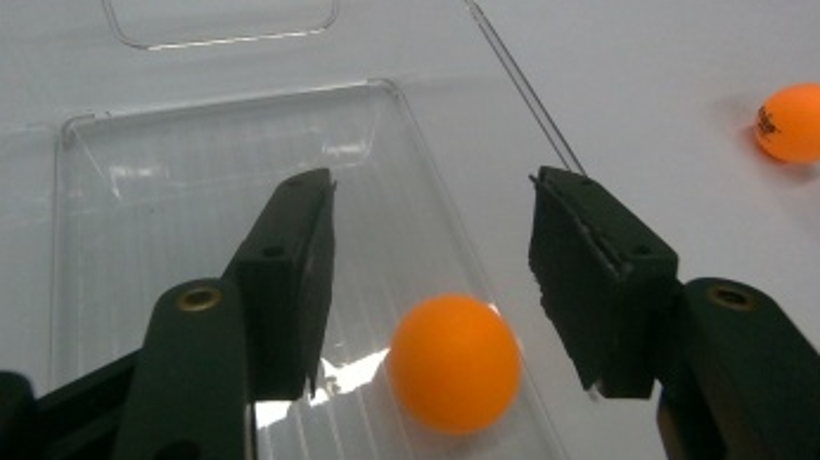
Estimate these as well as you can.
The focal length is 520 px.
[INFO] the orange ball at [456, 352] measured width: 3.9 cm
